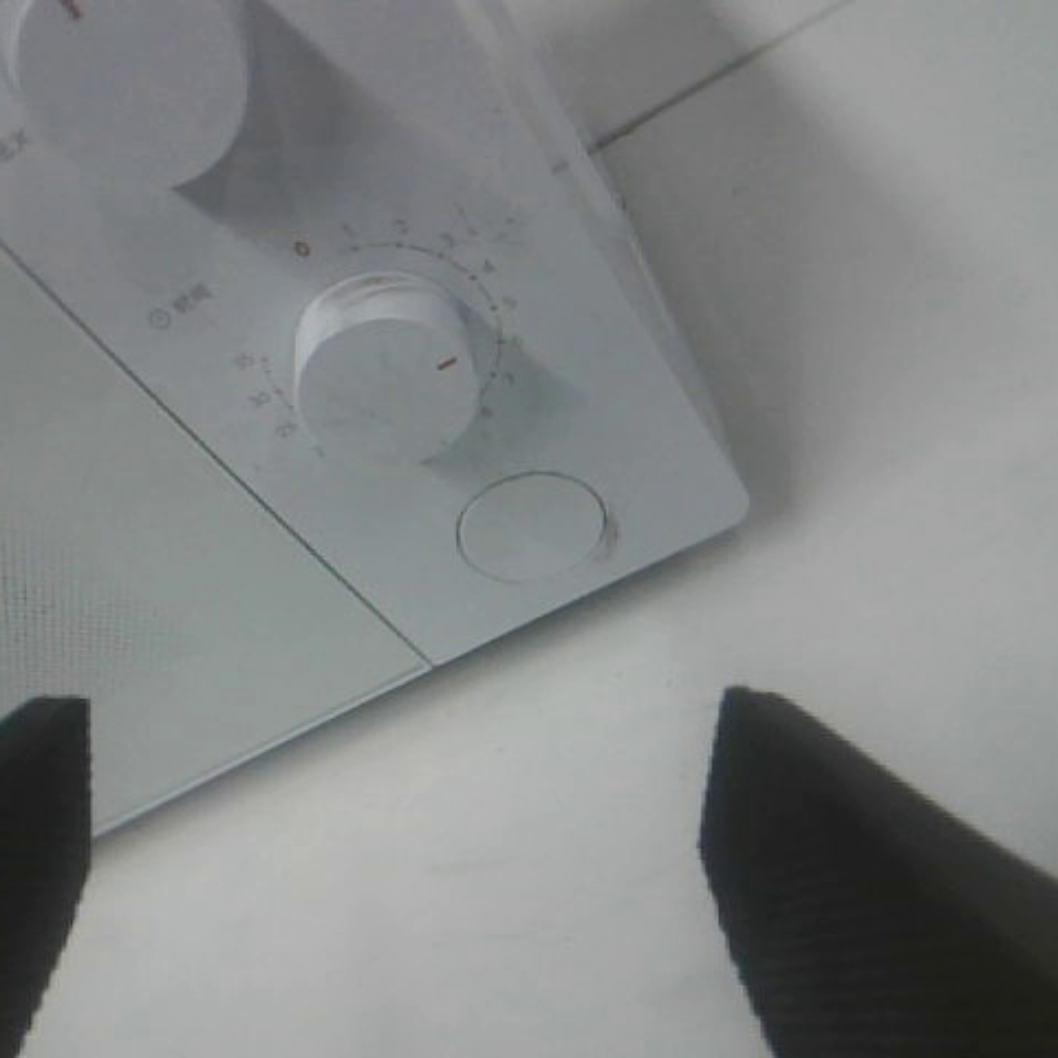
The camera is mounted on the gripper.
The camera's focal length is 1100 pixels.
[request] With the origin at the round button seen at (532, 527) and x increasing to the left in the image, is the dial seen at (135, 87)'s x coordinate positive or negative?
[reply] positive
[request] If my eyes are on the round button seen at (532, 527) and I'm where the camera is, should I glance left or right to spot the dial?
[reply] left
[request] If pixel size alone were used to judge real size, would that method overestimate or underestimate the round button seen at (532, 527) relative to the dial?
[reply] underestimate
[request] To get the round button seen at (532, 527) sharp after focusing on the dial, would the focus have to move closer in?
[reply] no
